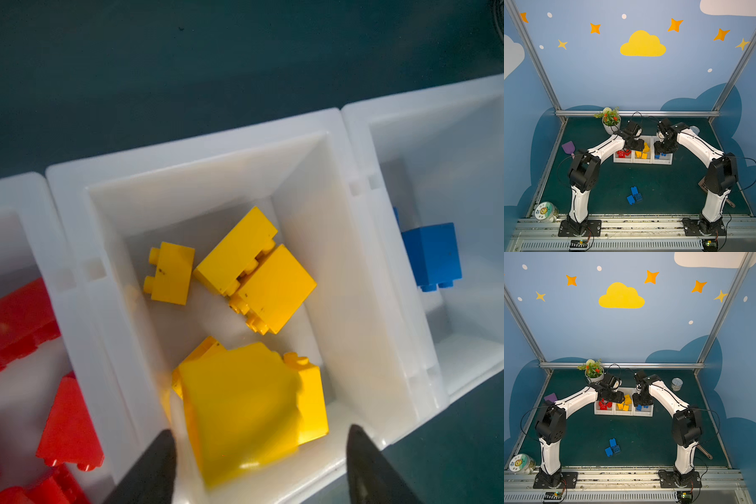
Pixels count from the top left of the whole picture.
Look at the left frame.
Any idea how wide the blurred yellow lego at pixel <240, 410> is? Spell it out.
five centimetres
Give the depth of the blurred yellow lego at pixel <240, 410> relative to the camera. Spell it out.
twelve centimetres
